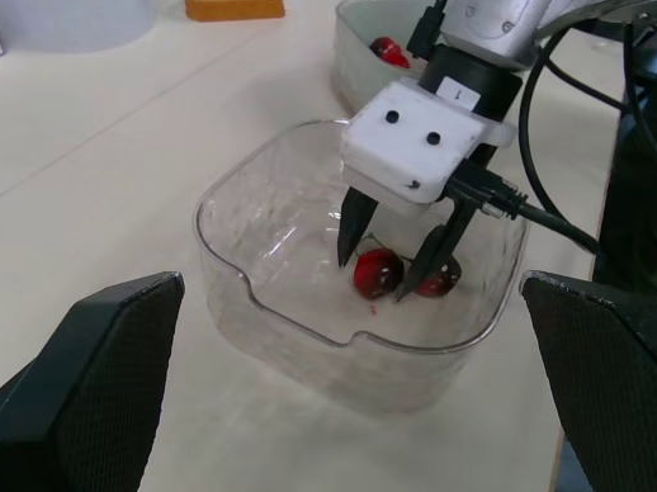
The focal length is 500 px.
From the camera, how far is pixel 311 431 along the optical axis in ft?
0.81

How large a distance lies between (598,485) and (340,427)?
18.5 centimetres

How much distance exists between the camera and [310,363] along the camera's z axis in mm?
256

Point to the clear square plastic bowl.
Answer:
(320,351)

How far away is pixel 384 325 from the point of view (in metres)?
0.29

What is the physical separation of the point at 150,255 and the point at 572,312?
0.27m

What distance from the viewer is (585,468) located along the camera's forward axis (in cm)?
7.9

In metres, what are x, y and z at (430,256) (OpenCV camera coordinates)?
(0.056, 0.006, 0.280)

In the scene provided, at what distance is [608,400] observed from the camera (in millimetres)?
74

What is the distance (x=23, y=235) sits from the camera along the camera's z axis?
0.32 metres

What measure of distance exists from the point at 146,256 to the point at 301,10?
0.45 metres

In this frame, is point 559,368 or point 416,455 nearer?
point 559,368

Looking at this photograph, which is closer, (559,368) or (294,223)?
(559,368)

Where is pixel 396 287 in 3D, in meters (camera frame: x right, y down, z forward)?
(0.041, 0.025, 0.307)

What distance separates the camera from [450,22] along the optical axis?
0.22 m

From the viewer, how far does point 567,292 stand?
8.7cm

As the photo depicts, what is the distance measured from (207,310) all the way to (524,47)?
208mm

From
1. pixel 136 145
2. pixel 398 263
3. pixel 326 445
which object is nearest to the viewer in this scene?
pixel 326 445
